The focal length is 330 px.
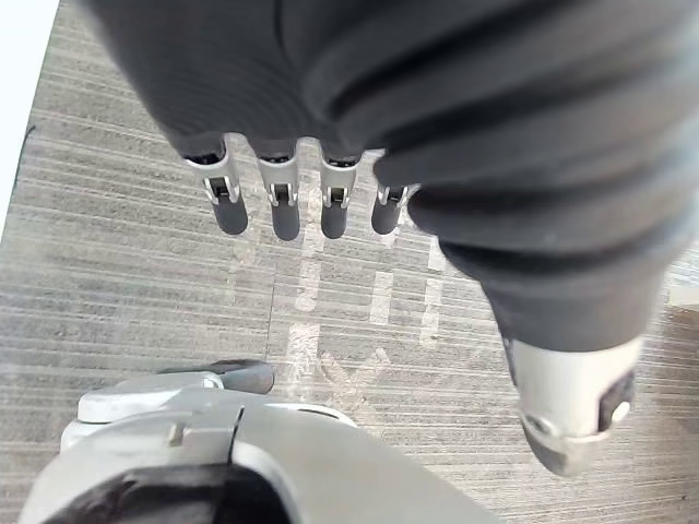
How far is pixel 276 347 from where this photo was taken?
66.6 cm

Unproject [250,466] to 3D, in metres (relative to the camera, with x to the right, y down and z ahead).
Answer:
(-0.036, 0.066, 0.111)

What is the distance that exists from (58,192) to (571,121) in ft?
2.617

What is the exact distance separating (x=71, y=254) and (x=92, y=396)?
44.8cm

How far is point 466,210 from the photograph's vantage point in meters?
0.064

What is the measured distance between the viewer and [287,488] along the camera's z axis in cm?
10.0

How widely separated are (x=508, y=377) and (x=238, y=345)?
1.972ft

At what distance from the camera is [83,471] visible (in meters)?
0.112

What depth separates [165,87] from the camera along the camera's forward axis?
6.9 cm

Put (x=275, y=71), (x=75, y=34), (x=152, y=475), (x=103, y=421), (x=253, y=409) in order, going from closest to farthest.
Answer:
(x=275, y=71) < (x=152, y=475) < (x=253, y=409) < (x=103, y=421) < (x=75, y=34)

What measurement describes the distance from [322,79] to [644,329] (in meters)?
0.087

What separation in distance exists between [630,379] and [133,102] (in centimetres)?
82.8

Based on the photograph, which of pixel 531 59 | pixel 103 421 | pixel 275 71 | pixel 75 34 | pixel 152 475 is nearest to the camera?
pixel 531 59

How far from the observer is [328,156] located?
0.446 feet

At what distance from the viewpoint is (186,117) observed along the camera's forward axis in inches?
3.10

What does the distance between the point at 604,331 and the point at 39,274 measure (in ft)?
2.594

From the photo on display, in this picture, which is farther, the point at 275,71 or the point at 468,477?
the point at 468,477

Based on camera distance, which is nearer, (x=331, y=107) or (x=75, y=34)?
(x=331, y=107)

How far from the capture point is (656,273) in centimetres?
6.2

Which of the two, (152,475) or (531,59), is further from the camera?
(152,475)

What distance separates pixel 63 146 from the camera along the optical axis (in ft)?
1.973

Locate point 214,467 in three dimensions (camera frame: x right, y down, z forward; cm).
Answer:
(-4.9, 6.7, 11.2)

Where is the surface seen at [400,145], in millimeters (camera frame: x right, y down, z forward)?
(8, -24, 64)
